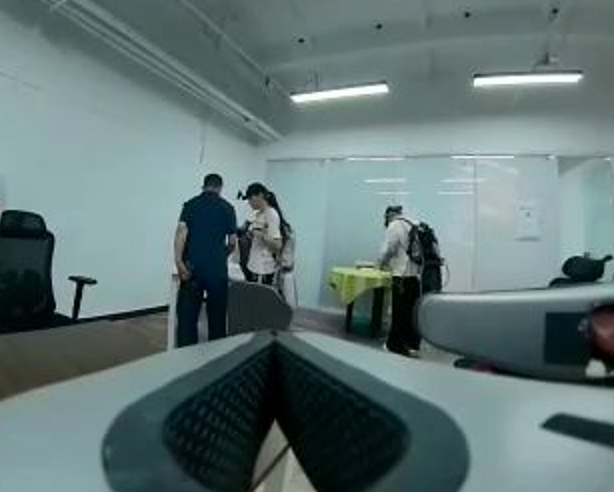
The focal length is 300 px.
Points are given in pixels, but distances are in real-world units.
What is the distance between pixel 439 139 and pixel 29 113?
5100 mm

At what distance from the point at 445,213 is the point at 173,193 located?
378.6cm

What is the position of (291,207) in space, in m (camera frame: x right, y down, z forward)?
(-0.262, -0.642, 4.995)

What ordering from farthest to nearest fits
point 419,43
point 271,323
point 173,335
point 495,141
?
point 495,141, point 419,43, point 173,335, point 271,323

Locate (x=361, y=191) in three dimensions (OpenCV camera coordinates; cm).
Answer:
(84.4, -83.2, 460.5)

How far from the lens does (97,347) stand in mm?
875

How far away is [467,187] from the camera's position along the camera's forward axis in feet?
13.423

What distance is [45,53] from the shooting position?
5.984 feet

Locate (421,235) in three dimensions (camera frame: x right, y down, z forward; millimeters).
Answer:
(1250, -95, 3276)

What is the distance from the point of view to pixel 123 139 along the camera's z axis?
9.362 feet

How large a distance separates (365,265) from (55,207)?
3.756 metres

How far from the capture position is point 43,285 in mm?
1707

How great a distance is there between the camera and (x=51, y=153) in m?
2.143

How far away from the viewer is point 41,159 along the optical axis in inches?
81.25

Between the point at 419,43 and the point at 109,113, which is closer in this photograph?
the point at 109,113

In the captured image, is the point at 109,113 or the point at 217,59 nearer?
the point at 109,113

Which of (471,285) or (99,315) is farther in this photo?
(471,285)

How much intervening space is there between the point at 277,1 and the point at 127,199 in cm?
301.8

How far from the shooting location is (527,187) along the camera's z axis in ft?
12.476

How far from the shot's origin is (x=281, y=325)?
6.388 ft

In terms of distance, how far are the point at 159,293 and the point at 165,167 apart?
1.630 metres

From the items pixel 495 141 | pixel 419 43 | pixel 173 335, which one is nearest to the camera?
pixel 173 335

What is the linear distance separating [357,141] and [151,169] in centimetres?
313.5
